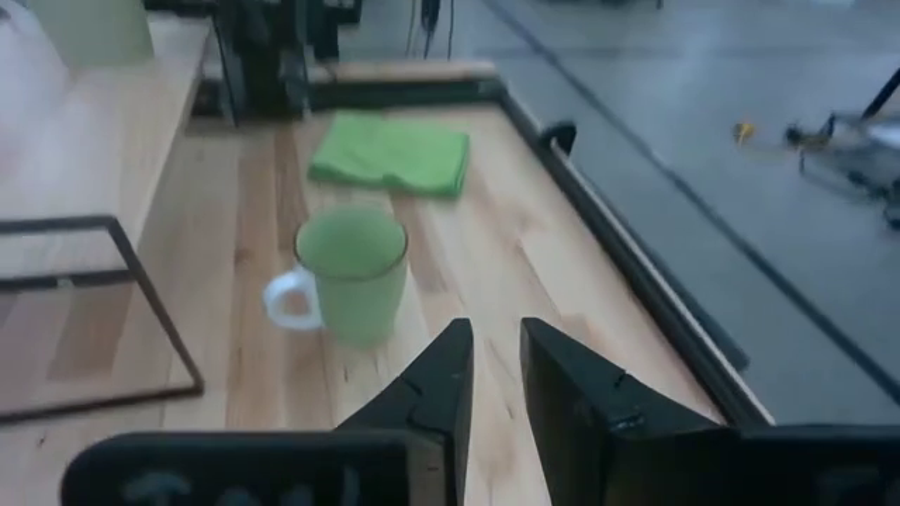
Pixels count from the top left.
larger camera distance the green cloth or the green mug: the green cloth
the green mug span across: 8.1 cm
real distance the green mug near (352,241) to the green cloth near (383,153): 23.9 cm
